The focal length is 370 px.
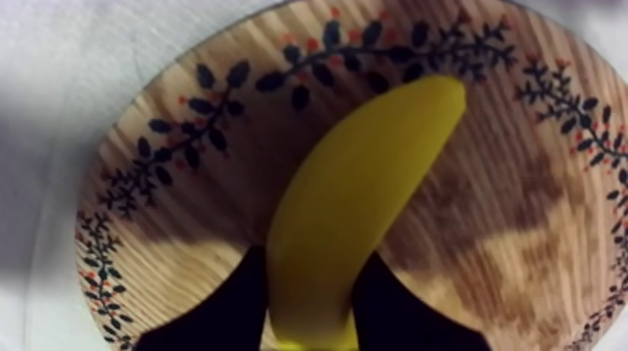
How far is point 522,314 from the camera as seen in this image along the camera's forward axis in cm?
15.7

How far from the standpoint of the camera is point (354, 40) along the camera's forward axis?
0.310 feet

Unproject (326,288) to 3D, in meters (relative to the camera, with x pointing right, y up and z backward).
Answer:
(0.001, -0.031, -0.097)

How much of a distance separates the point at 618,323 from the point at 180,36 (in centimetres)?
29.5

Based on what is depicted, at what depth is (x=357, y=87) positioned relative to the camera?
102mm

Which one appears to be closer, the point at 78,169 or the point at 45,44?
the point at 45,44

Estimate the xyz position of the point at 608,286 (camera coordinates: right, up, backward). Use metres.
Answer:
(0.154, -0.059, -0.145)

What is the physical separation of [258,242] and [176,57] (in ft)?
0.236

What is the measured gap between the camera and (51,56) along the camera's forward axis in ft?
0.327

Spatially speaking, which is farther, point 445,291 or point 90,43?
point 445,291

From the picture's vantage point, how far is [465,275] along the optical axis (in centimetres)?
14.4

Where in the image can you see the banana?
[360, 187]

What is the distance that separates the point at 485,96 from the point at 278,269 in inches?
3.17

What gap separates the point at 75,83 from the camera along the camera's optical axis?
105 mm

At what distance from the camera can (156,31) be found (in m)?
0.098

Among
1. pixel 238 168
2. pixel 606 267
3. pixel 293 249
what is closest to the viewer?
pixel 293 249

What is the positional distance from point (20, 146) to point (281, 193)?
119mm

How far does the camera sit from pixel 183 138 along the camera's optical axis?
0.354ft

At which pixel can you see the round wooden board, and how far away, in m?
(178, 177), 0.115 m
